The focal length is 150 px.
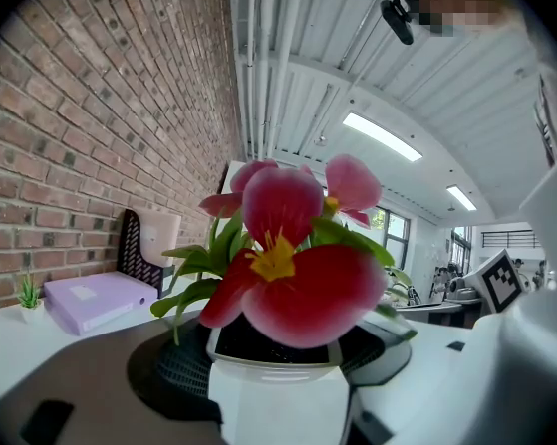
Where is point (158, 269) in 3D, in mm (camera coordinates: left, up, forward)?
(447, -171, 454)

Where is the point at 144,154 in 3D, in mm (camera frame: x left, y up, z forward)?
(602, 321, 517)

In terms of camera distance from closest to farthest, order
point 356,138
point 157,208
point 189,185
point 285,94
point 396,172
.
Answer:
point 157,208 < point 189,185 < point 285,94 < point 356,138 < point 396,172

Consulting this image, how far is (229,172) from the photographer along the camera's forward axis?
1726 millimetres

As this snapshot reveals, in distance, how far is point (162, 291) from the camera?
451 millimetres

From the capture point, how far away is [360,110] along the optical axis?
155.7 centimetres

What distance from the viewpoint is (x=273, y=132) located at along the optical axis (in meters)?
1.938

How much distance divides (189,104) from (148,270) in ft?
3.102

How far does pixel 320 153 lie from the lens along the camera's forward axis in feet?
9.089

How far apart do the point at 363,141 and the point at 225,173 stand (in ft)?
7.021

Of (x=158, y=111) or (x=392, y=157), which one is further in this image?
(x=392, y=157)

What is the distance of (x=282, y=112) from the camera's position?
76.95 inches

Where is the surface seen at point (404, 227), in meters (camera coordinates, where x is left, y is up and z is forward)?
(-3.555, -0.094, 3.591)

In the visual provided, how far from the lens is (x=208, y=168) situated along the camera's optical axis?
4.230ft

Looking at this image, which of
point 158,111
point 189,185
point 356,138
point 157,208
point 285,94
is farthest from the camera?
point 356,138

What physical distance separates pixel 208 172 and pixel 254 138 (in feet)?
4.253

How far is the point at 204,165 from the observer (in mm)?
1189

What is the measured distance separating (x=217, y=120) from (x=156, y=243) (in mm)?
1209

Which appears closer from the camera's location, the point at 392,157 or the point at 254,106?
the point at 254,106

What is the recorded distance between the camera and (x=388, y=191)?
10.656ft

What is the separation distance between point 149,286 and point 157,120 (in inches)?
29.16

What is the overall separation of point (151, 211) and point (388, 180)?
390.8cm

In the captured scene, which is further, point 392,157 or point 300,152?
point 300,152
